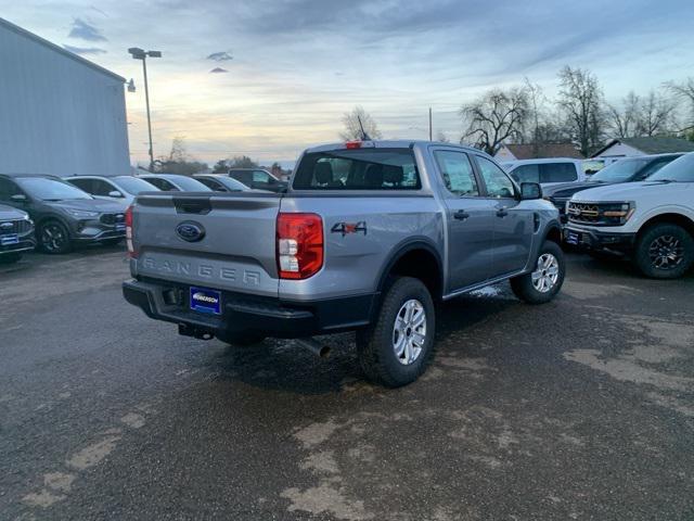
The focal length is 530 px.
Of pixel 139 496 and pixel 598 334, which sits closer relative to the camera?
pixel 139 496

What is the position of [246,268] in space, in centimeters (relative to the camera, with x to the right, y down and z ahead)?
(-65, 5, 340)

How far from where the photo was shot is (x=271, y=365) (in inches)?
180

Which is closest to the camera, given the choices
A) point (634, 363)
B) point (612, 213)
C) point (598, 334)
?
point (634, 363)

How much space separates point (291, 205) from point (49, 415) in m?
2.28

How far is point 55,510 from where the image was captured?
2617 mm

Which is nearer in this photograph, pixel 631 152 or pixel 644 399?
pixel 644 399

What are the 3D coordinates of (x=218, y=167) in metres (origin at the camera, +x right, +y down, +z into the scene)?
(-14.02, -10.11, 57.53)

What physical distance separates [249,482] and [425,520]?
0.95 metres

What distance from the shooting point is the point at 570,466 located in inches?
116

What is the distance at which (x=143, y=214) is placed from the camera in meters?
4.03

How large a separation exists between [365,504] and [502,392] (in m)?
1.70

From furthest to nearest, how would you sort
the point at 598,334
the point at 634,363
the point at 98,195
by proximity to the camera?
the point at 98,195, the point at 598,334, the point at 634,363

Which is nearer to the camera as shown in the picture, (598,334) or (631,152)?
(598,334)

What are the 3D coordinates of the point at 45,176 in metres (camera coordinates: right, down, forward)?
(-7.14, -1.99, 12.48)

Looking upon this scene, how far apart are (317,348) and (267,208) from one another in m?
0.98

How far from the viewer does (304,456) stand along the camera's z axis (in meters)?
3.09

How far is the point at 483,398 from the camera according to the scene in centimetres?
384

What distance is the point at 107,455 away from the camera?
10.3ft

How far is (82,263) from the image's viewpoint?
1045 cm

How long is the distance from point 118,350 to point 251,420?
85.3 inches

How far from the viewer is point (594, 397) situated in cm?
383

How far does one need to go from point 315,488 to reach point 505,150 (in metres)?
78.1
